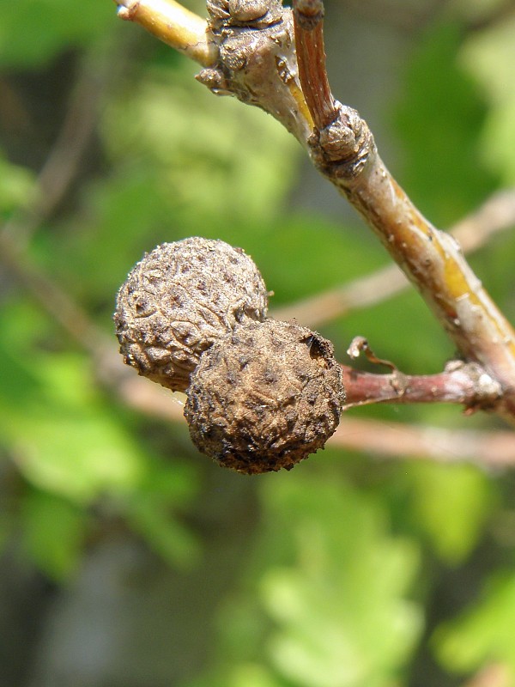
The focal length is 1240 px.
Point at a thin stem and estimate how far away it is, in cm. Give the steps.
Pixel: (422, 387)
Endpoints: (345, 387), (499, 387)
Apparent span = 499 - 345 = 154 px
Real span ~ 1.7 cm
Depth = focal length * real span / apparent span = 1240 * 1.7 / 154 = 13.7 cm
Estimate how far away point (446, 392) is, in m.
0.139
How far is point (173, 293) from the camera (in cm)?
12.9
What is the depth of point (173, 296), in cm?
12.9
